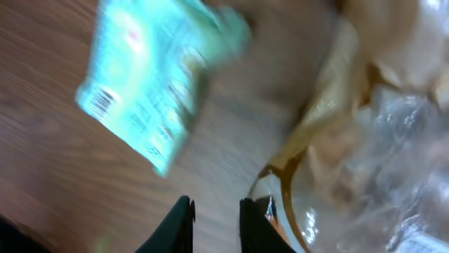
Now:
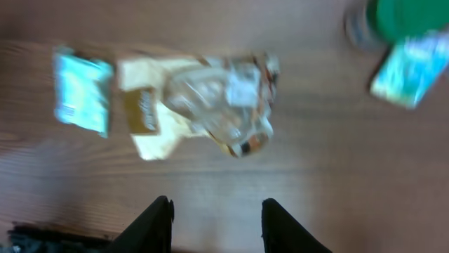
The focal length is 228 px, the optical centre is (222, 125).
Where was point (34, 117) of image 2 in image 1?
[36, 76]
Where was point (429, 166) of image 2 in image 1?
out of view
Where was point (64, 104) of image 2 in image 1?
[98, 85]
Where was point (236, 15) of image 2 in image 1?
out of view
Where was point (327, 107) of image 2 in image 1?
out of view
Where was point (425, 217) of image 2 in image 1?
out of view
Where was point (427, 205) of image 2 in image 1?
out of view
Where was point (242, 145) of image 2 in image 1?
out of view
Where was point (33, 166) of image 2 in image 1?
[23, 153]
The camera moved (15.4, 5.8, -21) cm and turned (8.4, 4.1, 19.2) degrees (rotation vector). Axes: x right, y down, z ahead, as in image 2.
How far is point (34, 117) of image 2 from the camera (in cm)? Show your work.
In image 1: (36, 76)
Lens distortion: small
With the camera's turn undone = (36, 76) rotated by (-8.4, -4.1, -19.2) degrees = (7, 178)
Shift in y = 178 - 117 = 61 px
Pixels from centre = 178 - 125 = 53 px
Depth = (focal length * move down - pixels from centre * move ahead) / shift = (228 * 5.8 - 53 * (-21)) / 61 = (1322.4 - (-1113)) / 61 = 2435.4 / 61 = 39.9 cm
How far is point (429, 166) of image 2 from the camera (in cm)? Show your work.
In image 1: out of view, so can't triangulate
Depth by eye: about 31.5 cm
